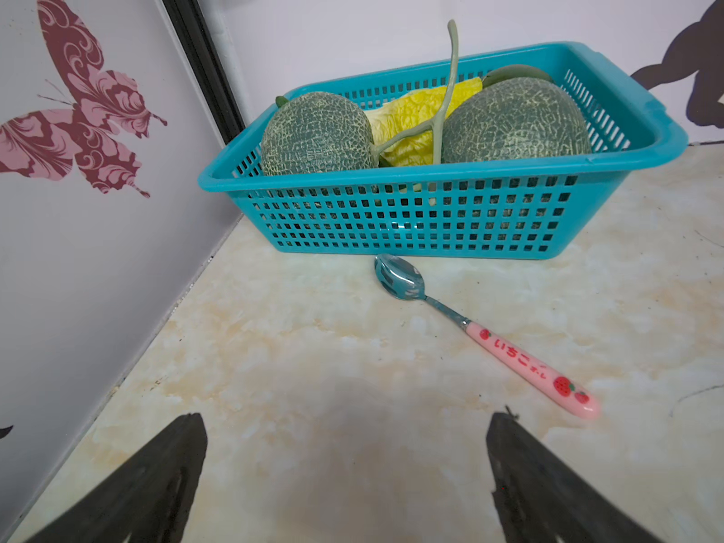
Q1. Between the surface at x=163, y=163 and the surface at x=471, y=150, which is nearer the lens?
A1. surface at x=471, y=150

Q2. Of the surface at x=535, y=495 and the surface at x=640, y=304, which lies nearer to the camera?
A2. surface at x=535, y=495

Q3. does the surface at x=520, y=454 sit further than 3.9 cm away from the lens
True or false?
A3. True

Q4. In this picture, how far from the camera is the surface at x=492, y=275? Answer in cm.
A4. 26.5

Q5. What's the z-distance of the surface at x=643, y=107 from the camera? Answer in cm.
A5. 20.6

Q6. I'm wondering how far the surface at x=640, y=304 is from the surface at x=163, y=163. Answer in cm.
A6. 48.8

